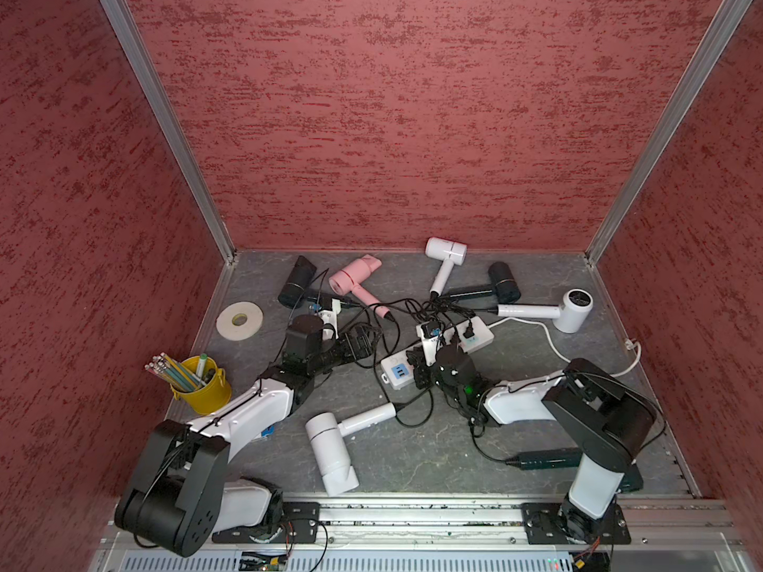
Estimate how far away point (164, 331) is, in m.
0.932
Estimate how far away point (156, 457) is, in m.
0.437
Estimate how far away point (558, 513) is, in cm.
76.1
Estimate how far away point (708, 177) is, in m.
0.818
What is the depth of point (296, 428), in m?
0.862
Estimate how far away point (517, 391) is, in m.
0.600
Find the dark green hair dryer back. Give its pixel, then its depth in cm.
(503, 286), 108.5 cm
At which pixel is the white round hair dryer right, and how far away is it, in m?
(572, 311), 0.982 m
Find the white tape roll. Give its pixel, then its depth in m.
(255, 317), 1.064 m
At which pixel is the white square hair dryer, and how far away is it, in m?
(451, 253), 1.155 m
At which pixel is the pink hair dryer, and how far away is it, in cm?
(349, 278), 108.7 cm
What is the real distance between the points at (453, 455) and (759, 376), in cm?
59.7
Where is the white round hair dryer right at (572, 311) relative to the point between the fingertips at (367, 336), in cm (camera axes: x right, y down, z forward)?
52.1, -5.1, 10.8
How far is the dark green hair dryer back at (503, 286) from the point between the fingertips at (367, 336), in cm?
44.4
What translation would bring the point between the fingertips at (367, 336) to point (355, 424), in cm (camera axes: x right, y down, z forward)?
-2.3, 18.9, -3.2
